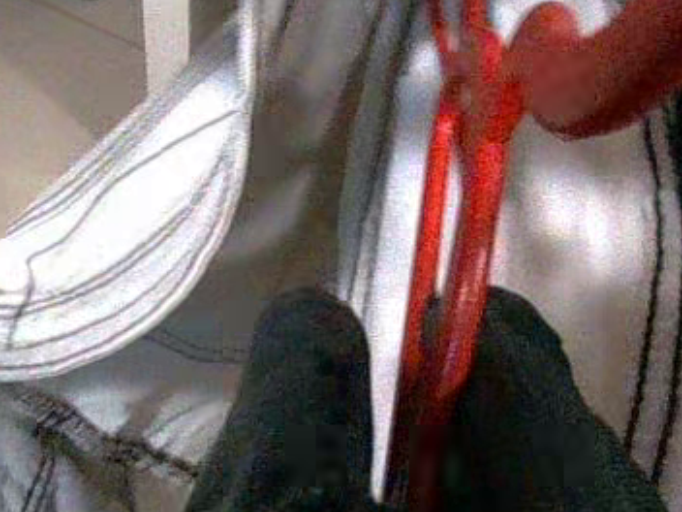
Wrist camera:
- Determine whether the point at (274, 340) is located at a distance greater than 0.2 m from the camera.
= no
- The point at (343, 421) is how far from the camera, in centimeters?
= 6.8
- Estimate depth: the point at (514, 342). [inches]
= 3.1
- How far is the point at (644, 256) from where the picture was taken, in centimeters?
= 11.4
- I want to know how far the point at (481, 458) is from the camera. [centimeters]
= 6.9
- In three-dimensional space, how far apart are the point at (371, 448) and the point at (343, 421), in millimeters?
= 4
